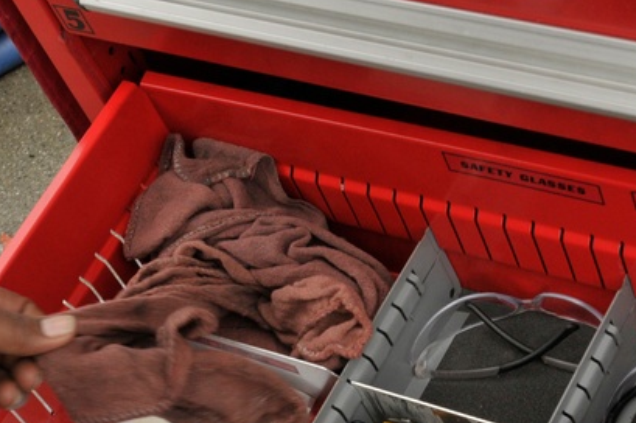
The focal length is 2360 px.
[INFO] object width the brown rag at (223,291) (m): 0.23
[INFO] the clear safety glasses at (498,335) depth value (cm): 170
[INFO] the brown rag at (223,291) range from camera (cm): 167
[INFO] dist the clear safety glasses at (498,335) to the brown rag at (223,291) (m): 0.20
